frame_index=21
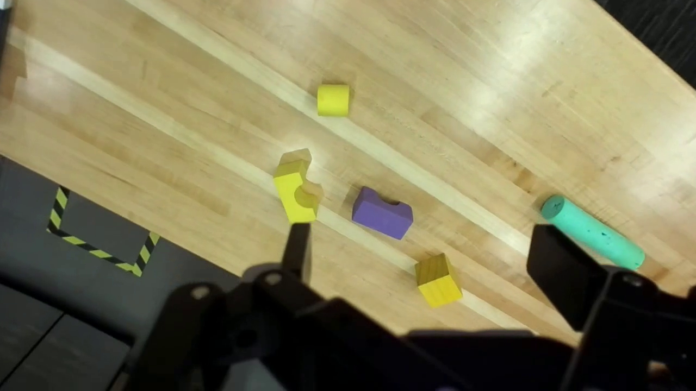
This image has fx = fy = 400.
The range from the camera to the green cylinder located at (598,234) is 21.4 inches.
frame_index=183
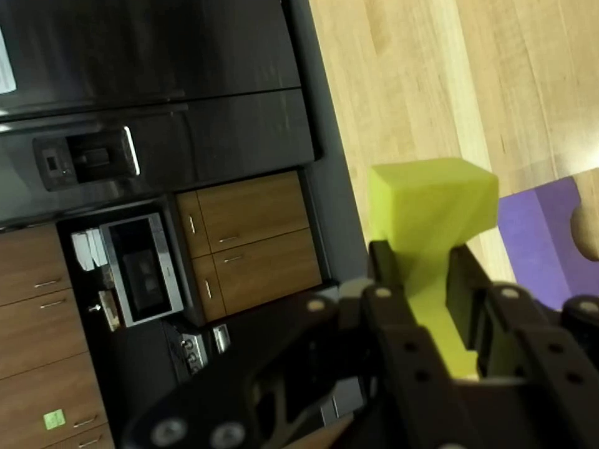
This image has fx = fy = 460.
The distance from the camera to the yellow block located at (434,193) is 5.8 inches.
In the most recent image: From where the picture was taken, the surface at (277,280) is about 103.9 inches away.
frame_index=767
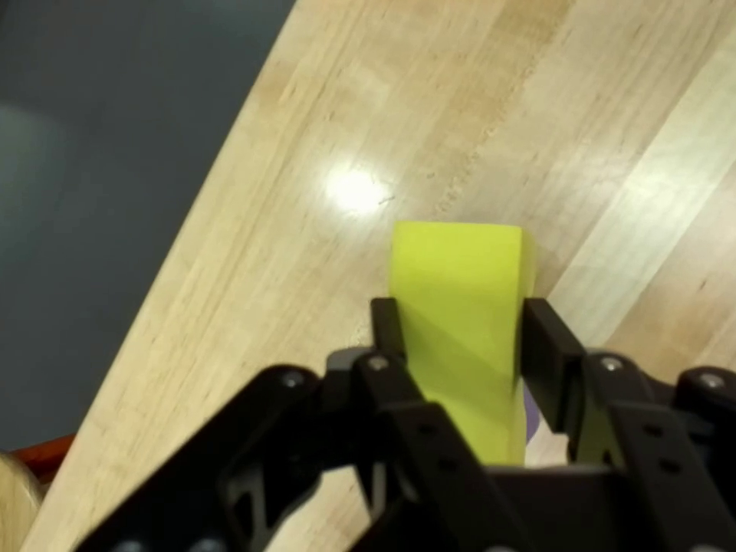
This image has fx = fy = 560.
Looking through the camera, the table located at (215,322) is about 11.6 inches away.
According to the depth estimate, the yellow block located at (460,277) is 6.3 inches from the camera.
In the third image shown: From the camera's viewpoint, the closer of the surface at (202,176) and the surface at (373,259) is the surface at (373,259).
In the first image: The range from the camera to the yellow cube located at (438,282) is 22.6 inches.
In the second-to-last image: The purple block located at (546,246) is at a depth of 10.5 inches.
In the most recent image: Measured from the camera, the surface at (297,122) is 11.1 inches away.
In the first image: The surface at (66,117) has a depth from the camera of 21.0 inches.
